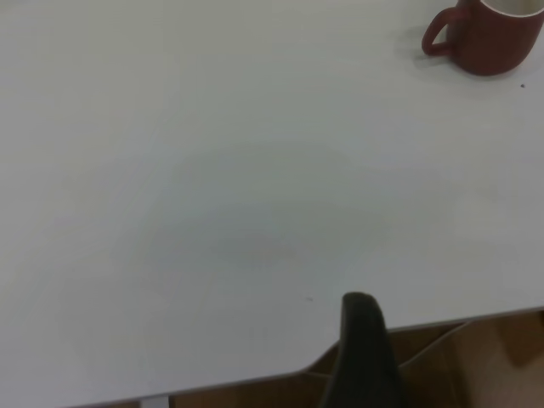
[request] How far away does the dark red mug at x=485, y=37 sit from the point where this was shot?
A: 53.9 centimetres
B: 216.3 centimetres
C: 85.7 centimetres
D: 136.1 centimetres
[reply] A: 53.9 centimetres
